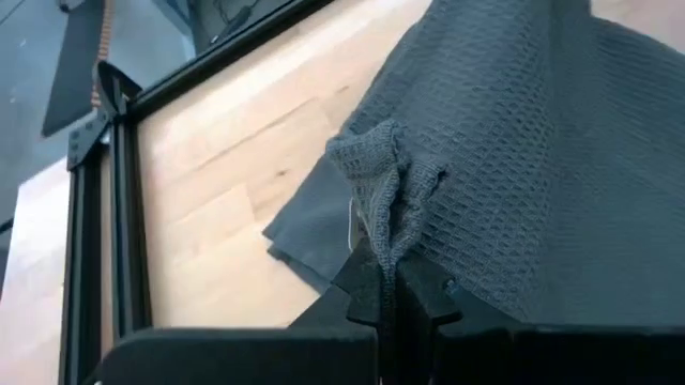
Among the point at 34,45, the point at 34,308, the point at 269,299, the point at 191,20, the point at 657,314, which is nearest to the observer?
the point at 657,314

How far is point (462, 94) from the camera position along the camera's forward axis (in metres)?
0.12

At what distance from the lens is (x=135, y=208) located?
0.35 meters

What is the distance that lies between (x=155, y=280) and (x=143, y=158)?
0.15 metres

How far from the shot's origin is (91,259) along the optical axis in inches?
13.19

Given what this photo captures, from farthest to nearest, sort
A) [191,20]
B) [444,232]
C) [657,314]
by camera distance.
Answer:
[191,20]
[657,314]
[444,232]

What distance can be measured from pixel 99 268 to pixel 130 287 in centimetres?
6.5

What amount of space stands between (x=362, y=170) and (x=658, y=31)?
29.5cm

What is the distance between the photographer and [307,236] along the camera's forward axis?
0.893ft

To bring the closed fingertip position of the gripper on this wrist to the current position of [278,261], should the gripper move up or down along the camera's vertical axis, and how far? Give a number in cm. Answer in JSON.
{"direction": "down", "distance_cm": 3.3}

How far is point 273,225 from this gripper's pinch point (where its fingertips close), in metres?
0.20

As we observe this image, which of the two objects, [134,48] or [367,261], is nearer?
[367,261]

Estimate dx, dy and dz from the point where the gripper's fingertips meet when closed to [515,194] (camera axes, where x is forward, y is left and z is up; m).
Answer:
(0.006, -0.047, 0.020)

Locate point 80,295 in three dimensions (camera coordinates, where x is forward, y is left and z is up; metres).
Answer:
(0.311, 0.240, -0.090)

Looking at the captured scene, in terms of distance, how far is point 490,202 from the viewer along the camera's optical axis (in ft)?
0.36

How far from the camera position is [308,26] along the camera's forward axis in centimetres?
38.8

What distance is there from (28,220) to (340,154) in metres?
0.49

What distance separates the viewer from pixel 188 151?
0.37 metres

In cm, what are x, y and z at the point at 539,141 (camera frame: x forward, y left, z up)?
(12.3, -7.0, 2.0)

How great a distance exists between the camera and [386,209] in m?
0.09

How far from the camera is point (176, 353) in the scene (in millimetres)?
35

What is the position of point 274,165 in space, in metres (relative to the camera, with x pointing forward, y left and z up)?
(0.320, 0.065, 0.029)

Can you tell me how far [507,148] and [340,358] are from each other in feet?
0.34

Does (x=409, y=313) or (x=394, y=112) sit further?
(x=394, y=112)

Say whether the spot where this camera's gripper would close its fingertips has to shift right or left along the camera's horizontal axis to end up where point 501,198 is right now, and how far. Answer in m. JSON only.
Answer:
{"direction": "right", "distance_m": 0.041}

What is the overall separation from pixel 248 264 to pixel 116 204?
169mm

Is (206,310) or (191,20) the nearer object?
(206,310)
